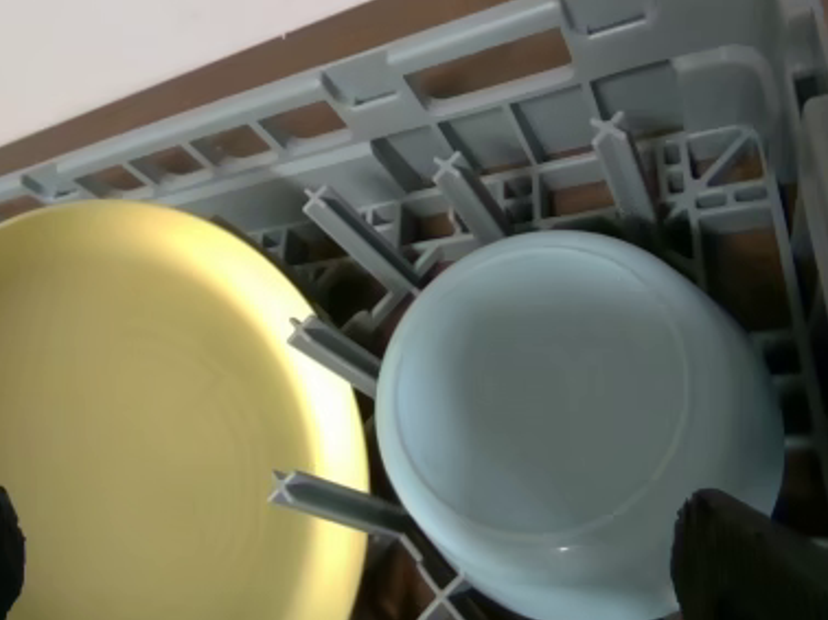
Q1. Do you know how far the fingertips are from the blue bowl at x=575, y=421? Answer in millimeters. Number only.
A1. 106

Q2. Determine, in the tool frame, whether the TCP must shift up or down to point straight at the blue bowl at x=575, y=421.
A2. down

